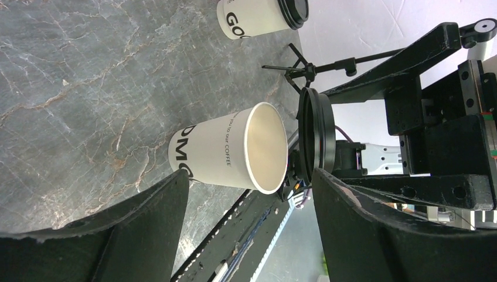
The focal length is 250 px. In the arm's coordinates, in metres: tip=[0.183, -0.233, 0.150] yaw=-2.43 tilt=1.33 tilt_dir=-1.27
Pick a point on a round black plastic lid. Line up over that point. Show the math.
Round black plastic lid: pixel (316, 120)
Where the gripper would land: (112, 182)
Error right in the image ≈ 0.056 m
Error up in the image ≈ 0.042 m
Image right, in the arm's axes = (cos(yaw), sin(yaw)) = (cos(-2.43), sin(-2.43)) = (-0.757, -0.653)
Image up, in the arm's axes = (-sin(yaw), cos(yaw)) = (0.653, -0.757)
Move = error right * image right + error up * image up = 0.056 * (-0.757, -0.653) + 0.042 * (0.653, -0.757) = (-0.015, -0.068) m
Goal = tip + move = (0.183, -0.233) + (-0.015, -0.068) = (0.168, -0.301) m
Length of the move = sqrt((-0.015)^2 + (-0.068)^2) = 0.070 m
Lined up to begin with (within 0.02 m)? 0.070 >= 0.02, so no
